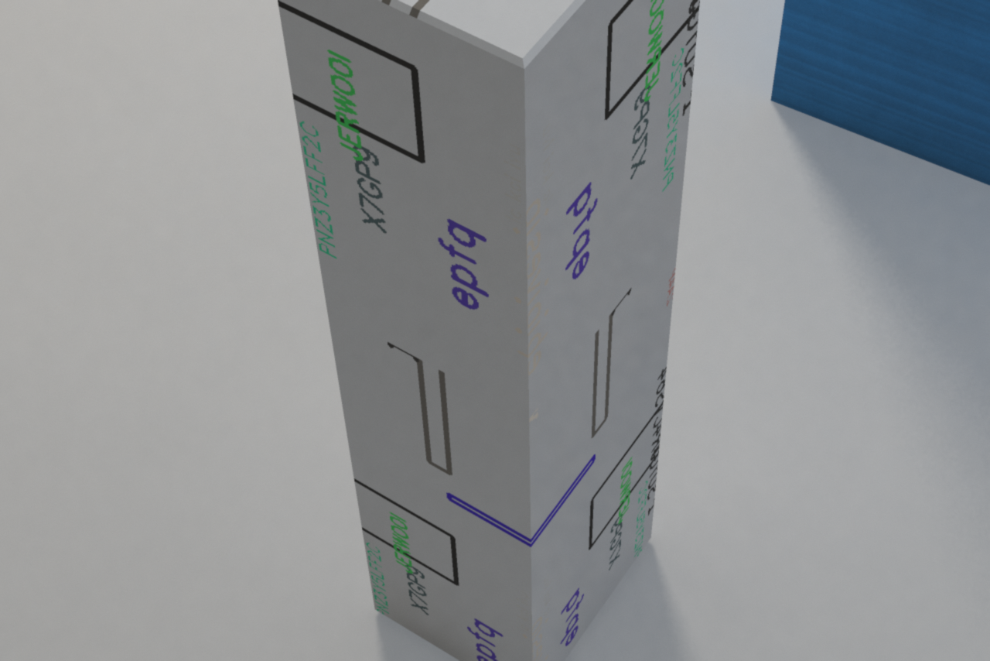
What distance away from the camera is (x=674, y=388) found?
44.3 centimetres

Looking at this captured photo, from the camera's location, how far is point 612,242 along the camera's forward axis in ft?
0.99

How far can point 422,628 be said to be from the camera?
401 mm

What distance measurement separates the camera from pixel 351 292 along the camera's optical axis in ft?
1.02

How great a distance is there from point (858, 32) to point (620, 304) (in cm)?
17.1

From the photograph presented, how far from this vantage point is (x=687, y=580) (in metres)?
0.41

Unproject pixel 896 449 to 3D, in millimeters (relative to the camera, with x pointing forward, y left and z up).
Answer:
(432, -92, -27)

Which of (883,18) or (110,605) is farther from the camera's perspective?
(883,18)

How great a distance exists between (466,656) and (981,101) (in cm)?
18.7

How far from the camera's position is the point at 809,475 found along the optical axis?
42.8 centimetres

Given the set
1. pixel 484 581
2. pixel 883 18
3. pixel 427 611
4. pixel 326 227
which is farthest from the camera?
pixel 883 18

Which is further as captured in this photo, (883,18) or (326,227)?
(883,18)

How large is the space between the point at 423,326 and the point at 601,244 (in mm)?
32

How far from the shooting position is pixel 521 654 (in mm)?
379

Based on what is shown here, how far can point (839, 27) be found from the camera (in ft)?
1.52

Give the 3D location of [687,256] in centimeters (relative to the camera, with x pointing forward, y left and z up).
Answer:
(46.6, -4.8, 1.8)

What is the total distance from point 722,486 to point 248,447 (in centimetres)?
11.0

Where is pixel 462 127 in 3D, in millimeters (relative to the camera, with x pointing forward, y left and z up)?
(257, 4, 28)

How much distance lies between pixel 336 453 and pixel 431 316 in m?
0.14

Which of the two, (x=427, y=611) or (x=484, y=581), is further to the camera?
(x=427, y=611)

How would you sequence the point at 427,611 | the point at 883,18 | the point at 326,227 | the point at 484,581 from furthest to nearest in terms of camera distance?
the point at 883,18
the point at 427,611
the point at 484,581
the point at 326,227

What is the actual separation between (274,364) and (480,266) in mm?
177

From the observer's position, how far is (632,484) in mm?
383
